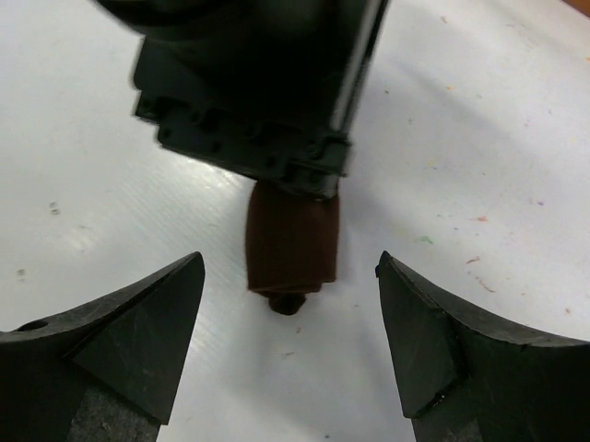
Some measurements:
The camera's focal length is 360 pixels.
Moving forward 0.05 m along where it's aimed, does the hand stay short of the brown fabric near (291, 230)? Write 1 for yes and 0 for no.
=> 0
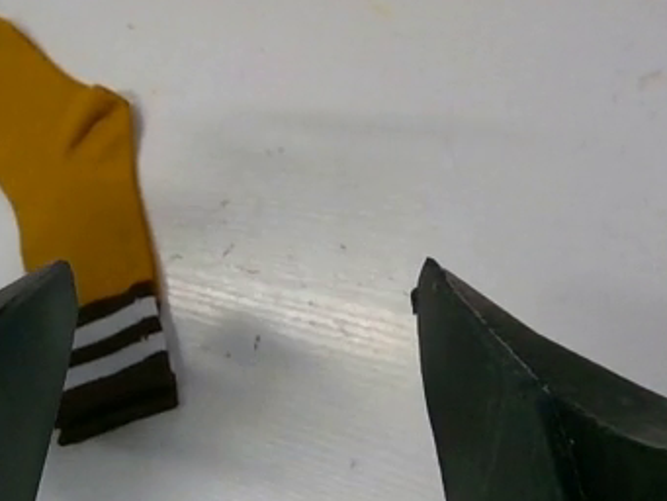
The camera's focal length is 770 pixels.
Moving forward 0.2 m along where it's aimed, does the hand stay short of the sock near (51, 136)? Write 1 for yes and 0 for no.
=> 1
